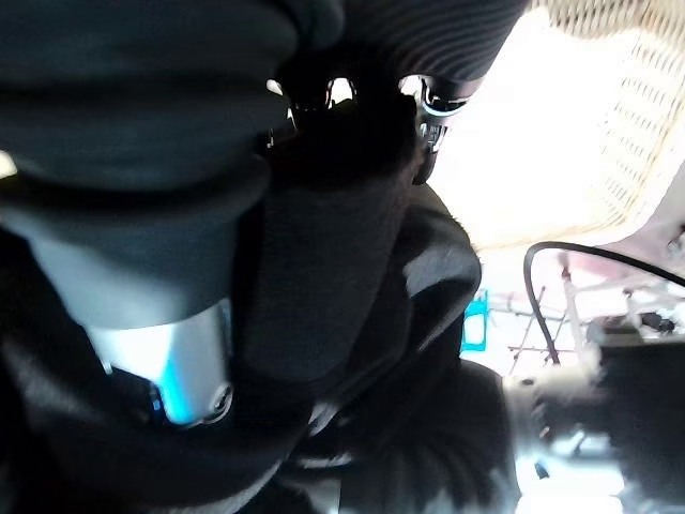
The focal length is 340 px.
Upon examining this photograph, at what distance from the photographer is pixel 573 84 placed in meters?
0.306

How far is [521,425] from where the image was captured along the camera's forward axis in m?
0.146

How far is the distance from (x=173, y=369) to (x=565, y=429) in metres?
0.150

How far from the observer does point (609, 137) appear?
0.339 metres

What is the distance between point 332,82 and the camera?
0.269 feet

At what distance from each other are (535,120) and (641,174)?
11.5cm

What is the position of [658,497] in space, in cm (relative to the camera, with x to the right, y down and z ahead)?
(11.6, 7.8, 11.4)

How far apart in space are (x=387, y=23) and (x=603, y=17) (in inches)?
13.03

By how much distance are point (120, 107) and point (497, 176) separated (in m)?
0.404

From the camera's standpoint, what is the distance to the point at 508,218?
41.3 cm

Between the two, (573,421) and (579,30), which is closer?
(573,421)

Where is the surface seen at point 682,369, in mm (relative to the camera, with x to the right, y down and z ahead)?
(127, 34, 118)

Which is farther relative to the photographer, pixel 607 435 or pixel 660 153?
pixel 660 153

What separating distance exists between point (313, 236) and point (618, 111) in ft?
1.323

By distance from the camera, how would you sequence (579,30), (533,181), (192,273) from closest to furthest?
(192,273), (579,30), (533,181)

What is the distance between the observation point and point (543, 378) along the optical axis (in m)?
0.152

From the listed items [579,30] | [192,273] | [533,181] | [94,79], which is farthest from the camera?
[533,181]

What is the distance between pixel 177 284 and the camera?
0.065m

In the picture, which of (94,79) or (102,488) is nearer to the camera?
(94,79)

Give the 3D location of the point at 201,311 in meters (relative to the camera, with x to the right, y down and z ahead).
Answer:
(-0.026, 0.008, 0.071)

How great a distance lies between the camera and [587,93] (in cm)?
31.1

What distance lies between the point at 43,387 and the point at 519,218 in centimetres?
46.0

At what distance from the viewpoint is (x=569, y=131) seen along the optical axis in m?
0.337
